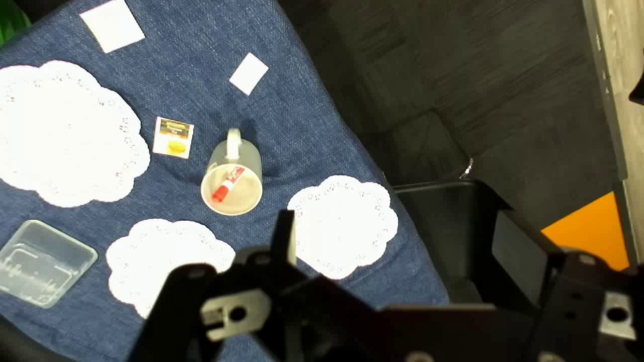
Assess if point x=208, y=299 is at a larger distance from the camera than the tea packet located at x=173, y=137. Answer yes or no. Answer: no
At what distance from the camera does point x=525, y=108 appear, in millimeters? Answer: Close to 1625 mm.
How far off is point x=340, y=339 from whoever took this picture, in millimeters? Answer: Somewhere near 78 mm.
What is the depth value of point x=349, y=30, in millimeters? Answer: Maybe 1342 mm.
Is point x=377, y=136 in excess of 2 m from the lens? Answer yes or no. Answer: no
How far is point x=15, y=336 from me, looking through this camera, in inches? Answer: Approximately 30.4 in.
